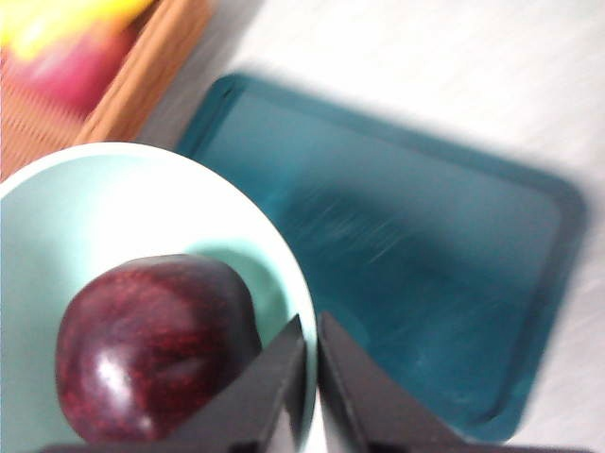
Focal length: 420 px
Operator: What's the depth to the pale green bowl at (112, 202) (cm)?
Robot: 15.3 centimetres
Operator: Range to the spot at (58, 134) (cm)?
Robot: 32.5 centimetres
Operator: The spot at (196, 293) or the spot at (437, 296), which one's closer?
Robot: the spot at (196, 293)
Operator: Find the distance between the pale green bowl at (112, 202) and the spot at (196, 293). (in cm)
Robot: 5.3 centimetres
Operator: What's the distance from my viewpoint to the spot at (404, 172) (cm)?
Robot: 27.6 centimetres
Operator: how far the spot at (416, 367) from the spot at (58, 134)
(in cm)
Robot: 30.4 centimetres
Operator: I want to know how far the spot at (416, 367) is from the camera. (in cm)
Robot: 24.3 centimetres
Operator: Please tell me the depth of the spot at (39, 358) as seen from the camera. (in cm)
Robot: 15.3 centimetres
